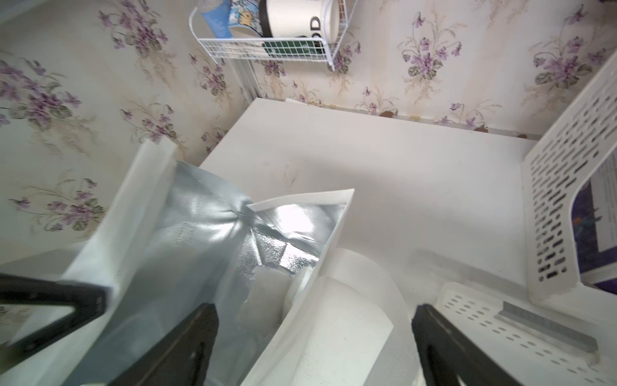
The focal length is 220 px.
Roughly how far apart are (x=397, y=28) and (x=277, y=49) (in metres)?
0.268

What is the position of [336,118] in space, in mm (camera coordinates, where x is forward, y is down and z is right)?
(621, -195, 75)

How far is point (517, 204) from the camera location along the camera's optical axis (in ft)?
1.289

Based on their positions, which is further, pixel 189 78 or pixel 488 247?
pixel 189 78

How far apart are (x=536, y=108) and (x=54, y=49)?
0.927 metres

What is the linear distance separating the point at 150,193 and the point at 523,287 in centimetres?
48.9

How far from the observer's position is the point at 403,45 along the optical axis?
48.3cm

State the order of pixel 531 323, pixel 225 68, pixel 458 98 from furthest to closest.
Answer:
pixel 225 68 → pixel 458 98 → pixel 531 323

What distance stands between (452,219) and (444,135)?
0.210 m

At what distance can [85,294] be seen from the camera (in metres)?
0.137

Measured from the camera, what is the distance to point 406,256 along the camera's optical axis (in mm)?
384

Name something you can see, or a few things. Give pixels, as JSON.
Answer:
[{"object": "ice pack", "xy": [263, 297]}]

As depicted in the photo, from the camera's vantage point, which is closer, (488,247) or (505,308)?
(505,308)

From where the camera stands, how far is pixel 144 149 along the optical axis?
0.155 meters

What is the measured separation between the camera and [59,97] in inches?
15.55

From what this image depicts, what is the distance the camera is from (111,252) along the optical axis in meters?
0.146

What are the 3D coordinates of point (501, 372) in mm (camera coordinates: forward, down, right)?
(61, 48, 54)

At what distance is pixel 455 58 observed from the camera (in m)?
0.457
